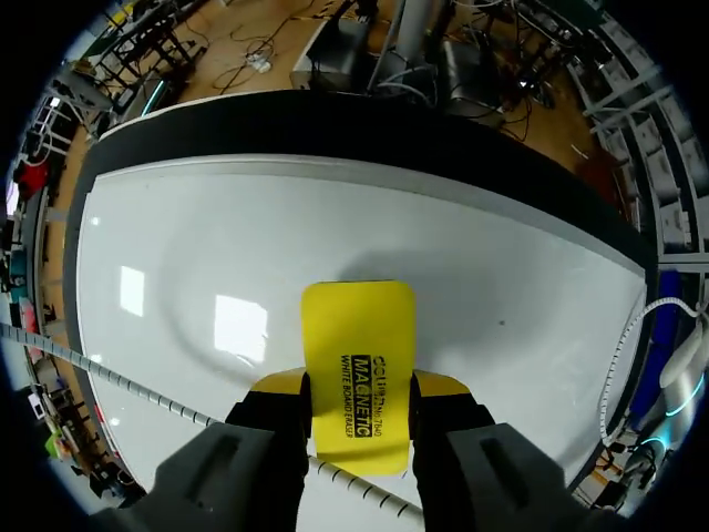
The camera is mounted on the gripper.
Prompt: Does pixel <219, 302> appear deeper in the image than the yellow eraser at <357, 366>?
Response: Yes.

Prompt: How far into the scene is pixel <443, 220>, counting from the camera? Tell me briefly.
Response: The distance between the lens and pixel <443, 220> is 0.144m.

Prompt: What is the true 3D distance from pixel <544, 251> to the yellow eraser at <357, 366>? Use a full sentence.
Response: The segment joining pixel <544, 251> and the yellow eraser at <357, 366> has a length of 0.171m.

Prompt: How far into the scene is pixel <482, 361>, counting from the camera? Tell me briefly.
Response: Pixel <482, 361> has a depth from the camera of 0.145m.

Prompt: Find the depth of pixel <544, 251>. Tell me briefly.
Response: The camera depth at pixel <544, 251> is 0.147m.

